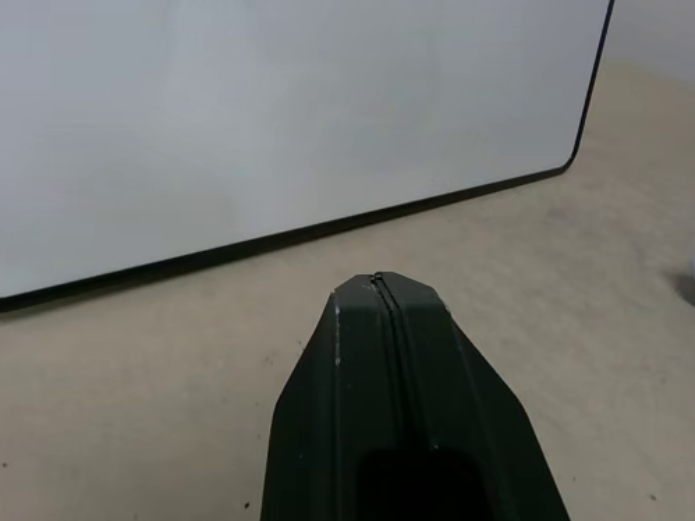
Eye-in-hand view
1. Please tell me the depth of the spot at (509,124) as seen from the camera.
roughly 25.2 cm
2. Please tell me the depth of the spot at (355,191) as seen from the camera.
roughly 20.6 cm
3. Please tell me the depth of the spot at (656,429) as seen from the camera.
roughly 14.9 cm
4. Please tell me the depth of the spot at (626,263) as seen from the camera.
roughly 22.7 cm
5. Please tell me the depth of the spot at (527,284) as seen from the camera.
roughly 20.2 cm
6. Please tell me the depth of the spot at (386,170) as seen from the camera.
roughly 21.2 cm
